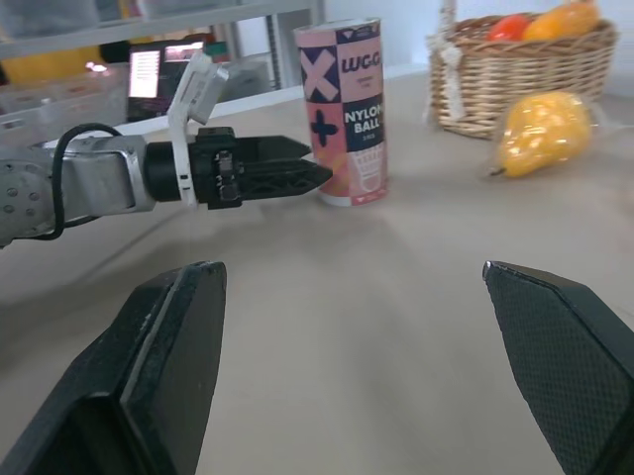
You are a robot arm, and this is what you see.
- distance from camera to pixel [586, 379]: 6.5 cm
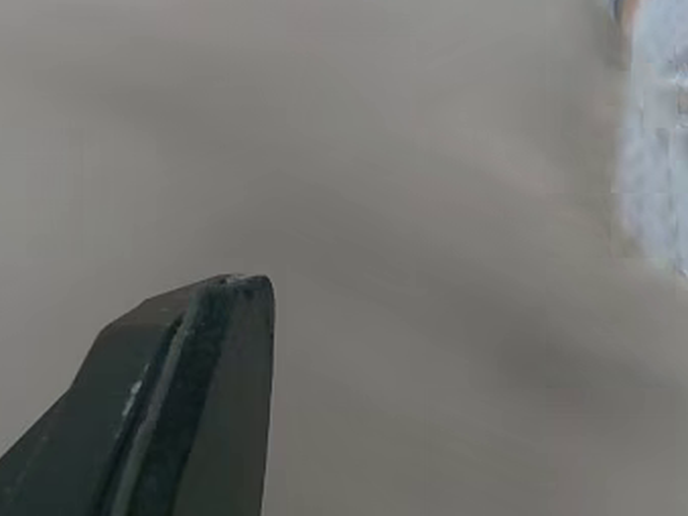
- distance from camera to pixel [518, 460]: 9.9 cm
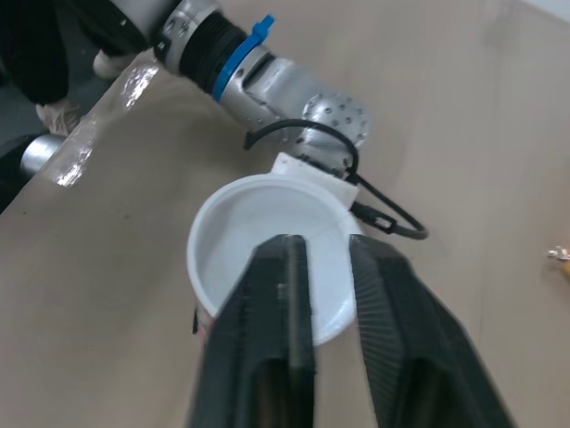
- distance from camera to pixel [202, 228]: 14.6 cm
